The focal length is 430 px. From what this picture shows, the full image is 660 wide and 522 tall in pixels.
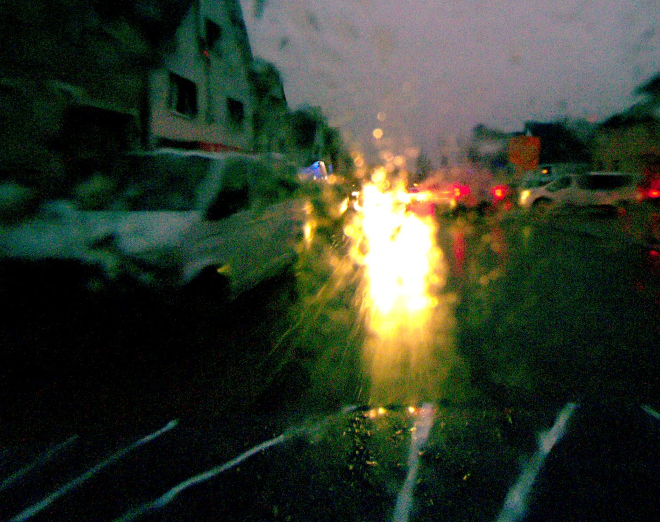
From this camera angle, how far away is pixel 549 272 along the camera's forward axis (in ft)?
23.8

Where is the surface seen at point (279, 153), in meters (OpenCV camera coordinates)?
(-3.34, -7.56, 30.46)

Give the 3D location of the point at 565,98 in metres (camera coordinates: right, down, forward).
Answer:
(12.29, -8.36, 19.37)

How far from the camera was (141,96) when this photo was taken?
13217mm

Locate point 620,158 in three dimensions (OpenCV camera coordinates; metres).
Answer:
(25.99, -8.76, 32.73)

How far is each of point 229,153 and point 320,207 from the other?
13.4ft

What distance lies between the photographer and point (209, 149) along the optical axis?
49.9 ft

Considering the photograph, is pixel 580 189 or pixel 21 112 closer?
pixel 21 112

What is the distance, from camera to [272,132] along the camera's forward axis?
92.9ft

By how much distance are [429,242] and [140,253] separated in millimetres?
8929

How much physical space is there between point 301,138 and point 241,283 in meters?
42.2

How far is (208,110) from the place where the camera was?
16715mm

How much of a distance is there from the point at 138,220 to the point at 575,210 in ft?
60.7

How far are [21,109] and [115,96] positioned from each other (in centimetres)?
283

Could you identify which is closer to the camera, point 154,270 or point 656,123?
point 154,270

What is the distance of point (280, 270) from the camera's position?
644cm

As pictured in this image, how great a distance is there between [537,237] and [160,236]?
1784 cm

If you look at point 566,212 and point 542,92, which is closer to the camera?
point 566,212

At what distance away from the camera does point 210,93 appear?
16533 mm

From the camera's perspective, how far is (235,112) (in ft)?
65.9

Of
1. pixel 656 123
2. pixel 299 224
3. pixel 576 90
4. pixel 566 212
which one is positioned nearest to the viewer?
pixel 299 224

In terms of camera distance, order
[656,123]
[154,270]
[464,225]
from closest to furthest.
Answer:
[154,270] → [464,225] → [656,123]

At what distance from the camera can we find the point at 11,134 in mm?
9917
